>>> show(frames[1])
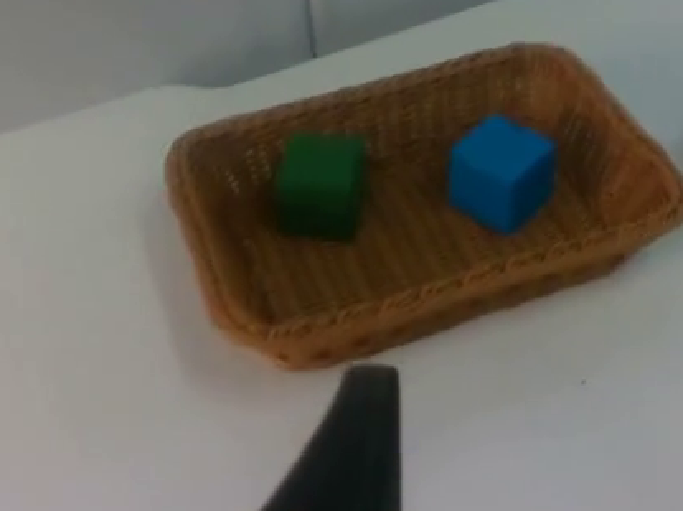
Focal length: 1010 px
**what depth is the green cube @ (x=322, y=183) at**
Around 61.9 centimetres

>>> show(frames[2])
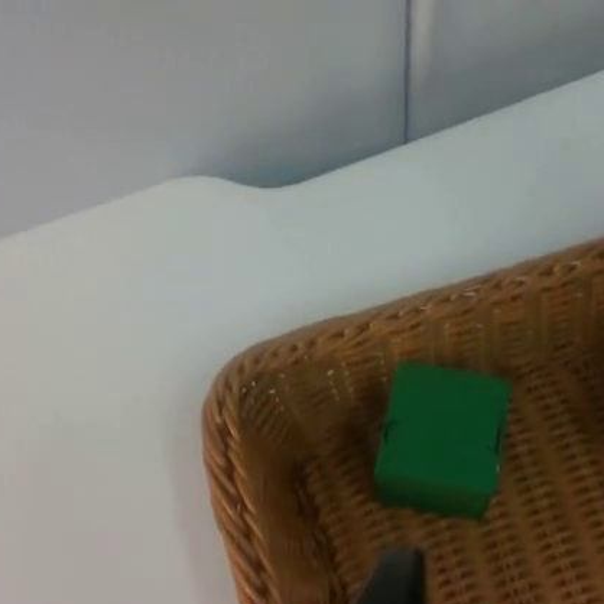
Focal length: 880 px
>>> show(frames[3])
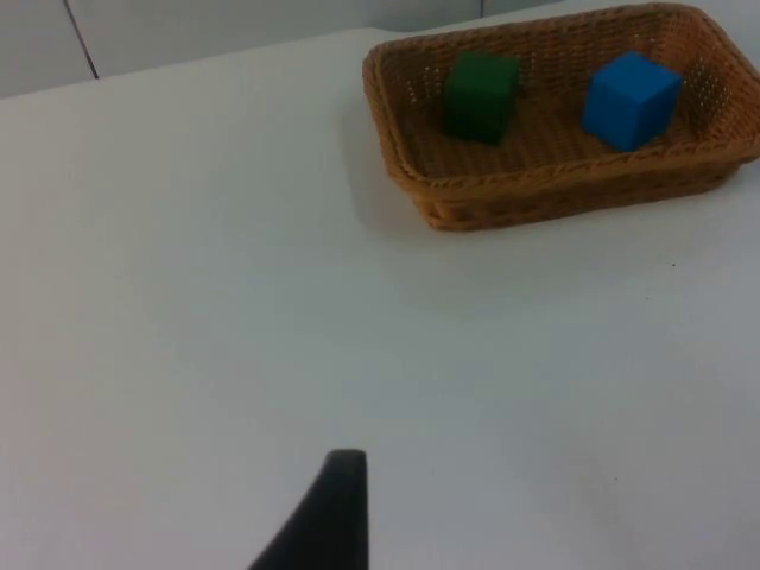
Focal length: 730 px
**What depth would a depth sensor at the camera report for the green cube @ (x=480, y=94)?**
Around 56.4 centimetres

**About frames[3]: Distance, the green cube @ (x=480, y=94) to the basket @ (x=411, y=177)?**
Around 11.6 centimetres

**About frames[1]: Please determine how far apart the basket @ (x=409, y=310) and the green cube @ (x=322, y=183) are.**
Around 11.4 centimetres

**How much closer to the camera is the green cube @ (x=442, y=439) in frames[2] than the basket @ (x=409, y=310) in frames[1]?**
18.8 centimetres

